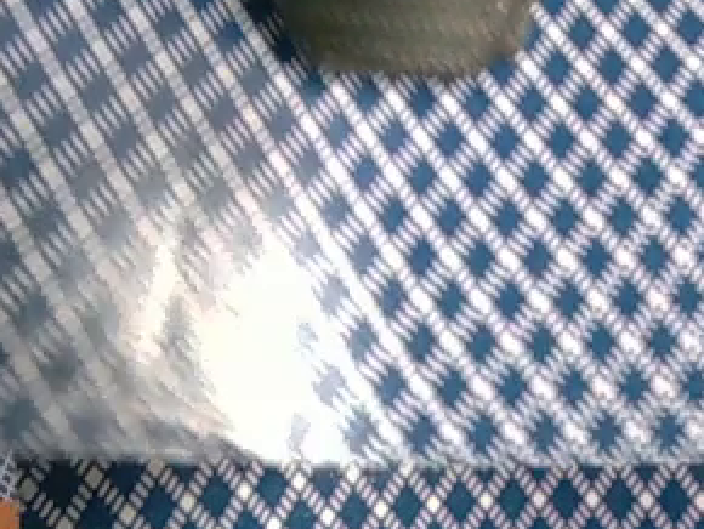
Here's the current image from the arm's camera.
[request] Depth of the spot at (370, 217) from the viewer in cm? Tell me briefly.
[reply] Its depth is about 6.5 centimetres.
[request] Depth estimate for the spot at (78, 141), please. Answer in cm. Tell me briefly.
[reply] The depth is 6.4 centimetres.
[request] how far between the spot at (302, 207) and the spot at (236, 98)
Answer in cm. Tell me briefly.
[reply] 0.9 centimetres or so.
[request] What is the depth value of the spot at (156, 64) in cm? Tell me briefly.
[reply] The depth is 6.5 centimetres.
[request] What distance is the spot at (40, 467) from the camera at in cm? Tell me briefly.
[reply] That's 6.7 centimetres.
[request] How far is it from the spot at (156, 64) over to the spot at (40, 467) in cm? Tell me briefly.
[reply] I get 2.8 centimetres.
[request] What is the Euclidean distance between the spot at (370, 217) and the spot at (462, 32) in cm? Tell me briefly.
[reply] About 1.4 centimetres, straight-line.
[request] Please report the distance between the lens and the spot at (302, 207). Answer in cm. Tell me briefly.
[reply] Close to 6.5 centimetres.
